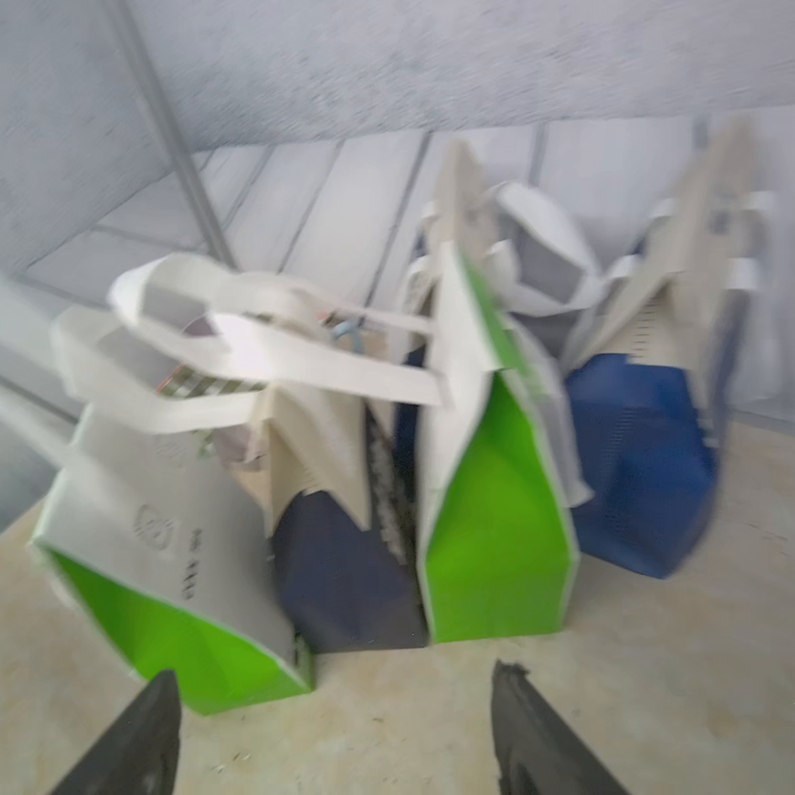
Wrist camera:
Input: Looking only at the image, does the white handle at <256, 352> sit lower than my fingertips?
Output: No.
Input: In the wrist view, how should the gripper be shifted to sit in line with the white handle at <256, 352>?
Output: Move 40 millimetres to the left and 23 millimetres up.
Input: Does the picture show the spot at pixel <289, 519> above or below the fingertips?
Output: The spot at pixel <289, 519> appears above the fingertips in the picture.
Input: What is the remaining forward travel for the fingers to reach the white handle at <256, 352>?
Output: Still 134 millimetres.
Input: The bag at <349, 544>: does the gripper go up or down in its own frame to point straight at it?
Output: In the gripper's frame, the vertical direction toward the bag at <349, 544> is down.
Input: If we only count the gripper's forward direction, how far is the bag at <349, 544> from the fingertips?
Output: Around 157 millimetres forward.
